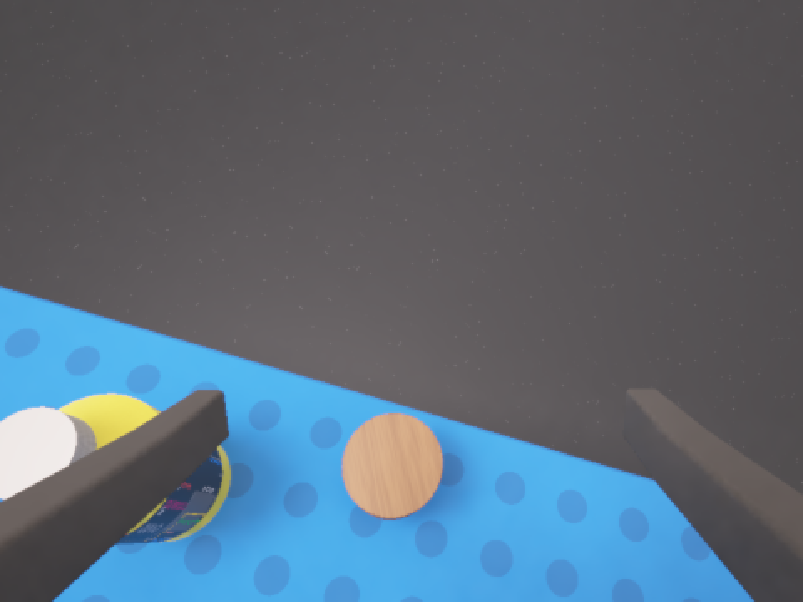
Q1. Please report the distance between the fingertips and the bottle. Round it.
A1. 0.13 m

Q2. depth from camera for the cylinder
Round it.
A2. 0.25 m

Q3. Estimate the sideways and vertical offset of the cylinder from the gripper's line of sight. Round it.
A3. left by 0.03 m and down by 0.08 m

